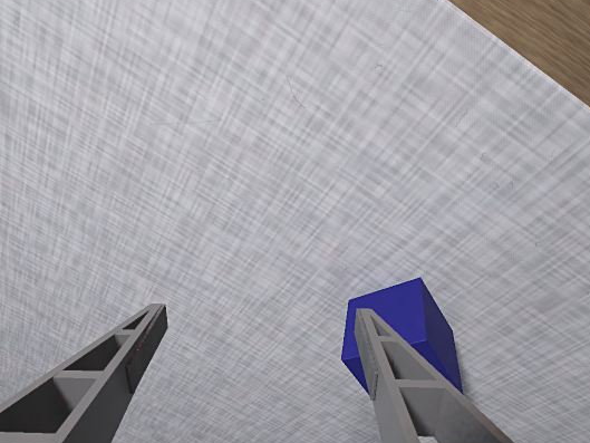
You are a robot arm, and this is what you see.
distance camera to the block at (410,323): 242 mm
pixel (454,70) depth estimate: 200 mm
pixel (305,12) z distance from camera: 200 mm
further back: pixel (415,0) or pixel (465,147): pixel (465,147)
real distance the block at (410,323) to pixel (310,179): 111 mm
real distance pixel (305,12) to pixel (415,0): 53 mm
